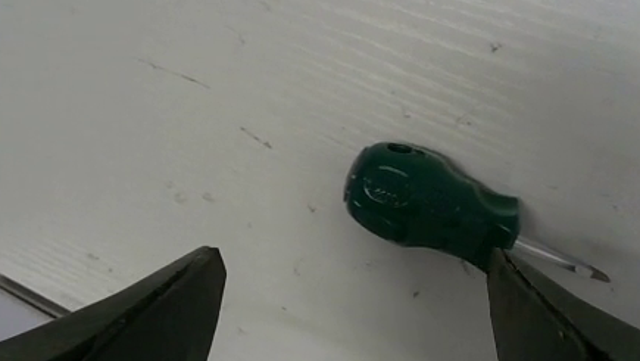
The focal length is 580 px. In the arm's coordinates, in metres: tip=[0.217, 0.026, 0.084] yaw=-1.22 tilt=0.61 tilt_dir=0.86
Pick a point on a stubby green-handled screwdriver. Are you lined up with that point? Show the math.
Stubby green-handled screwdriver: pixel (409, 196)
Spot straight below the gripper: (406, 199)
Error right in the image ≈ 0.000 m
Error up in the image ≈ 0.001 m
Image right, in the arm's axes = (cos(yaw), sin(yaw)) = (cos(-1.22), sin(-1.22)) = (0.344, -0.939)
Image up, in the arm's axes = (-sin(yaw), cos(yaw)) = (0.939, 0.344)
Move = error right × image right + error up × image up = 0.000 × (0.344, -0.939) + 0.001 × (0.939, 0.344) = (0.001, 0.000) m
New position = tip + move = (0.217, 0.026) + (0.001, 0.000) = (0.218, 0.026) m
Distance to move = √(0.001² + 0.000²) = 0.001 m
Lined up (within 0.02 m)? 0.001 < 0.02, so yes
